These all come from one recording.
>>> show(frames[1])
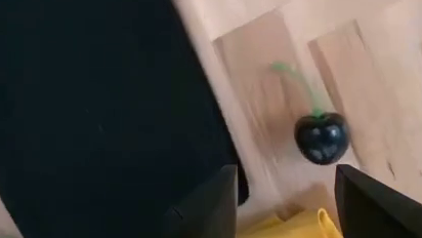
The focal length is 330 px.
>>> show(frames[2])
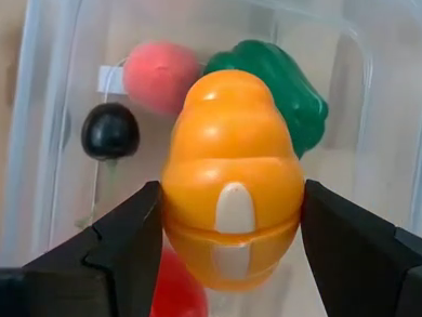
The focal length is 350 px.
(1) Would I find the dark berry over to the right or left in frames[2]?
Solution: left
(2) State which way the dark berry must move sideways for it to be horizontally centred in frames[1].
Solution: left
